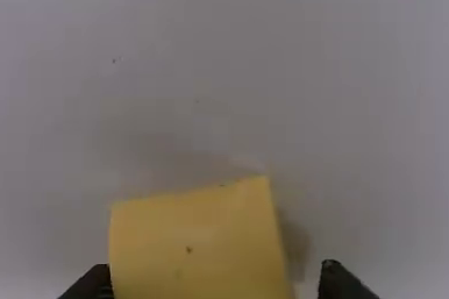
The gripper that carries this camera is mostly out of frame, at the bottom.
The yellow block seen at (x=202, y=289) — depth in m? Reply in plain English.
From the lens, the yellow block seen at (x=202, y=289) is about 0.080 m away.
